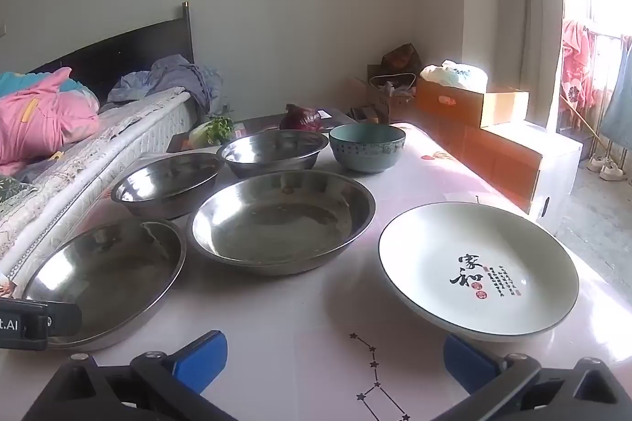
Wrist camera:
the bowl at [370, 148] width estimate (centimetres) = 10
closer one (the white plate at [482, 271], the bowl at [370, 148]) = white plate
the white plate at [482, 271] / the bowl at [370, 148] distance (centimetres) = 23
